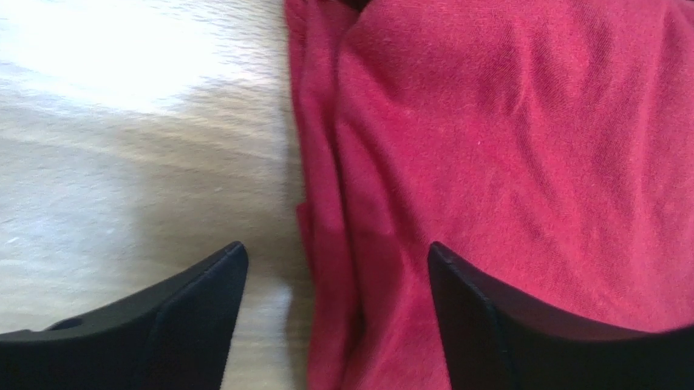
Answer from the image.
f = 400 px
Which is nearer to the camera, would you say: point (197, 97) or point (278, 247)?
point (197, 97)
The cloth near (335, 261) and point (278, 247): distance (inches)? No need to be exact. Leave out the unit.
1
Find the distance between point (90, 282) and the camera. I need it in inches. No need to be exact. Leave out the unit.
6
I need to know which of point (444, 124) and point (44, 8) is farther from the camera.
point (444, 124)
